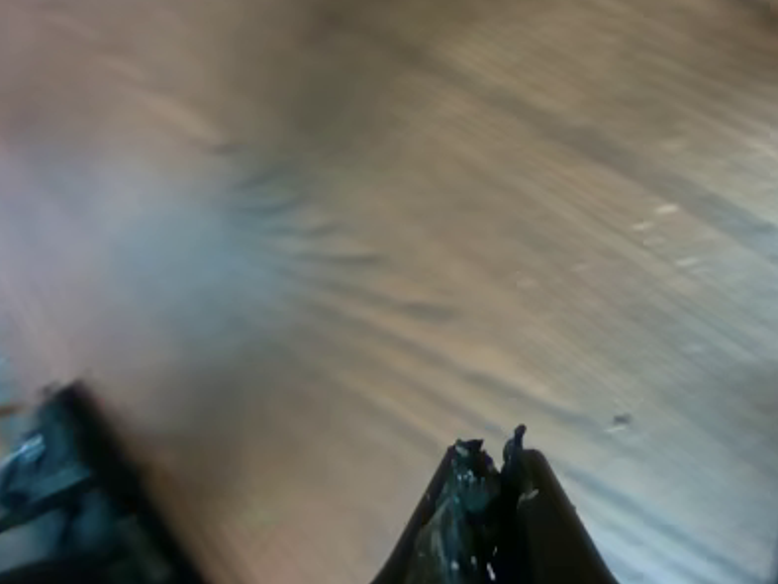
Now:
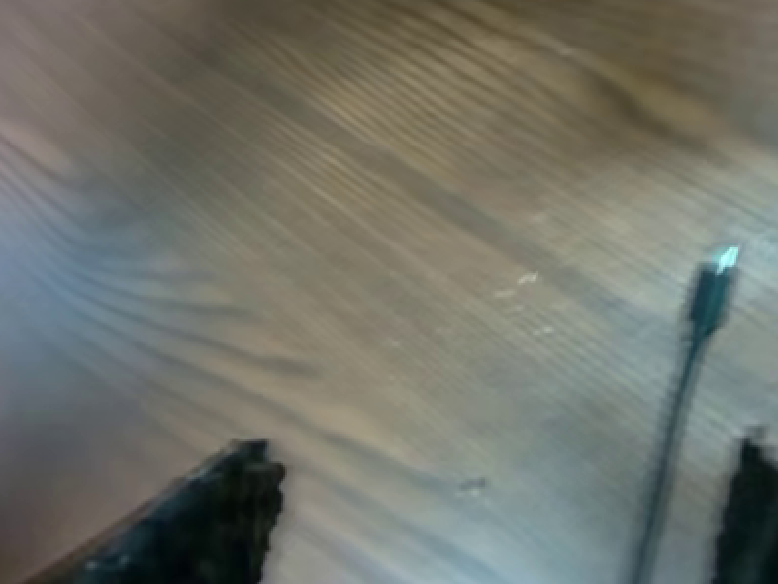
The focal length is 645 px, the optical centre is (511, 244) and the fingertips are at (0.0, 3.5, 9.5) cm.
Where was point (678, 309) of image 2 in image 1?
out of view
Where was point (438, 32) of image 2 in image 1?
out of view
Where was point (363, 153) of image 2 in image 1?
[486, 96]
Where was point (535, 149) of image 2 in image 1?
[667, 72]
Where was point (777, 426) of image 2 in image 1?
out of view
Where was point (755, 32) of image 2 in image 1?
out of view
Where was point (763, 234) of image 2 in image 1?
out of view
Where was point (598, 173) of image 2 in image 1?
[739, 91]
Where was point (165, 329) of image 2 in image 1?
[313, 281]
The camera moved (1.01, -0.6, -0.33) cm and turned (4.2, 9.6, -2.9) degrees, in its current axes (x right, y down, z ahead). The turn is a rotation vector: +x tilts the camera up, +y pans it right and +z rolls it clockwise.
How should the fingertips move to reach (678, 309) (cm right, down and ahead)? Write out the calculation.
In image 1: out of view, so can't triangulate
Depth: about 21.7 cm
Right of the camera = (x - centre x) * depth / focal length = (678 - 511) * 21.7 / 645 = 5.6 cm
Down from the camera = (y - centre y) * depth / focal length = (309 - 244) * 21.7 / 645 = 2.2 cm
Offset = (right, down, depth) - fingertips = (5.6, 2.2, 21.7) - (0.0, 3.5, 9.5) = (5.6, -1.3, 12.2) cm
Between the fingers? no
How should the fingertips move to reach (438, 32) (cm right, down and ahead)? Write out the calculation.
In image 1: out of view, so can't triangulate
Depth: about 27.2 cm
Right of the camera = (x - centre x) * depth / focal length = (438 - 511) * 27.2 / 645 = -3.1 cm
Down from the camera = (y - centre y) * depth / focal length = (32 - 244) * 27.2 / 645 = -8.9 cm
Offset = (right, down, depth) - fingertips = (-3.1, -8.9, 27.2) - (0.0, 3.5, 9.5) = (-3.1, -12.4, 17.7) cm
Between the fingers? no
